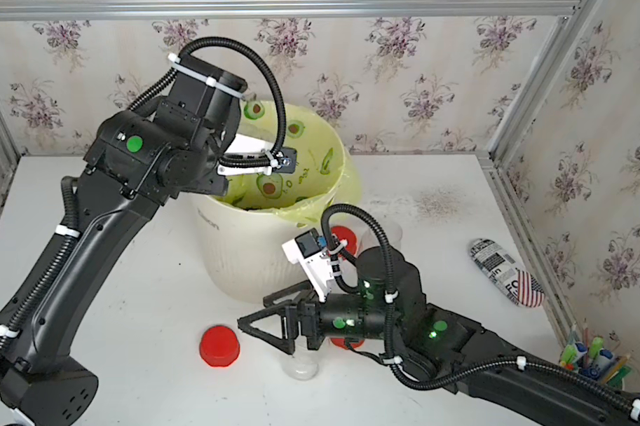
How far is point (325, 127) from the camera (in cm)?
87.2
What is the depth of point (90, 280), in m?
0.449
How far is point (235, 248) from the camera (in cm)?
85.1
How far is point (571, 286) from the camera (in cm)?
104.3
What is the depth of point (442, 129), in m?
1.237
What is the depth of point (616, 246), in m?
0.928
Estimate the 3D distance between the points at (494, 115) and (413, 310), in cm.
80.3
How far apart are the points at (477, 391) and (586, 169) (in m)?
0.675
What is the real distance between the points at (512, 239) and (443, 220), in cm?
14.4
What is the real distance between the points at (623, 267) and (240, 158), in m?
0.765
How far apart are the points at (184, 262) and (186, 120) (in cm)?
58.0
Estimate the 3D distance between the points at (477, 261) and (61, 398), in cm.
85.6
